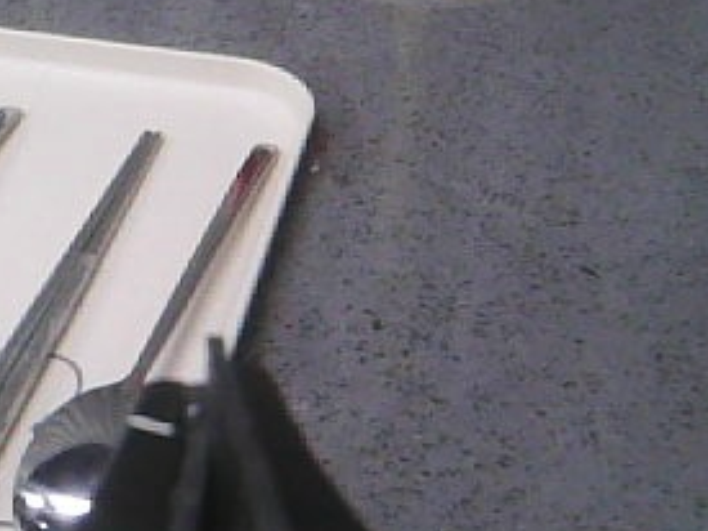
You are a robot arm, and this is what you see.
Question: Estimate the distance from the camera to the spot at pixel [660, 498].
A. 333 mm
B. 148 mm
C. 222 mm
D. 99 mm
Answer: A

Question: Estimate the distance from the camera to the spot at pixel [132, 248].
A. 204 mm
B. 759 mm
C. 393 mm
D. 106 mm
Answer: C

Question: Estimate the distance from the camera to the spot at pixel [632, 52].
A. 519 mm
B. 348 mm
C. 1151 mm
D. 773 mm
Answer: A

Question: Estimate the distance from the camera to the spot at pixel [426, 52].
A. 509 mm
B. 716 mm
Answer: A

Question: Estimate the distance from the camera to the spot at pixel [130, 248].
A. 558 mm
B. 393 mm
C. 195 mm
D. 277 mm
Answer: B

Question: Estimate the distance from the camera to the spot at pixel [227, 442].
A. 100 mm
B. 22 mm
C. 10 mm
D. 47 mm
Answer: A

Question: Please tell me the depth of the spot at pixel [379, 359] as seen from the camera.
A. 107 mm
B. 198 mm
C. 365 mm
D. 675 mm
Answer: C

